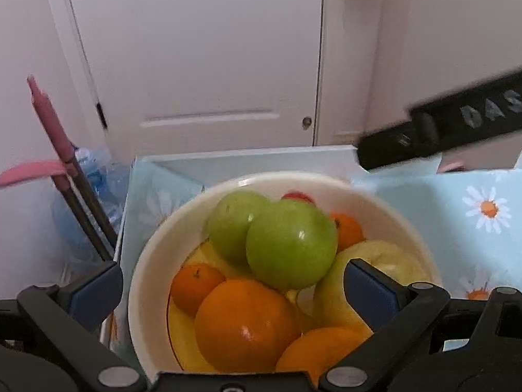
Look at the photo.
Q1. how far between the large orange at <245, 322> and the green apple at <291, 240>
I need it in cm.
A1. About 5.0 centimeters apart.

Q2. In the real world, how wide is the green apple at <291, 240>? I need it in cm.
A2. Around 4.9 centimeters across.

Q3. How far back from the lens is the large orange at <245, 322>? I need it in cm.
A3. Roughly 19.2 centimeters.

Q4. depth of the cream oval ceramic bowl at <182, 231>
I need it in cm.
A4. Roughly 27.9 centimeters from the viewpoint.

